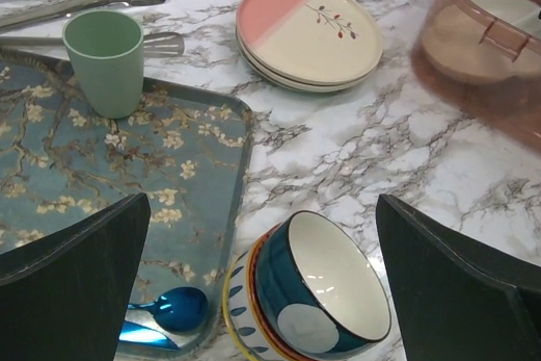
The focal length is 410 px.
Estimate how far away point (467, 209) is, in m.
0.506
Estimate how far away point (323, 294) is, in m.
0.276
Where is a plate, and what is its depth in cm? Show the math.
Position in the image: (307, 32)
Edges: (238, 8), (379, 58)
Span in the image = √((379 − 238)² + (58 − 8)²) = 150 px
True span ≈ 20.7 cm
Distance from the camera = focal length × true span ÷ span in the image = 410 × 20.7 ÷ 150 = 56.6 cm
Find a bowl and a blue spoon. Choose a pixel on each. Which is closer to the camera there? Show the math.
Bowl: at (321, 295), depth ≈ 27.3 cm
Blue spoon: at (178, 309), depth ≈ 35.8 cm
Depths: 27.3 < 35.8
Closer to the camera: bowl
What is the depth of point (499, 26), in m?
0.459
